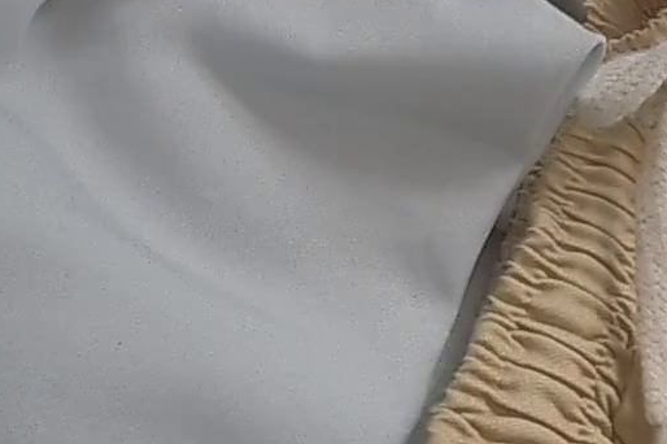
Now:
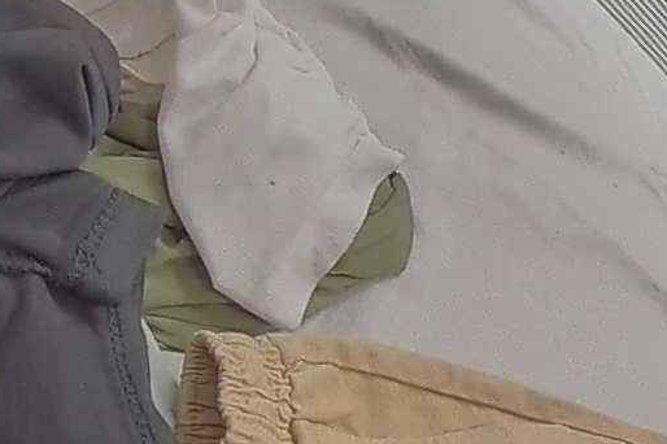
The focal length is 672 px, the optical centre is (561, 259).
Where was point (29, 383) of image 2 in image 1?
out of view
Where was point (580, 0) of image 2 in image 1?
out of view
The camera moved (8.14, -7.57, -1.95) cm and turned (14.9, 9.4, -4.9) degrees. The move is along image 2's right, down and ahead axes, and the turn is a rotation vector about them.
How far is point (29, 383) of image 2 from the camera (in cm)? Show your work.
Match in image 1: out of view, so can't triangulate
Depth ~ 13.6 cm
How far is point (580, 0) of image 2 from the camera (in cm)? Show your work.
Match in image 1: out of view, so can't triangulate
Depth ~ 90.9 cm
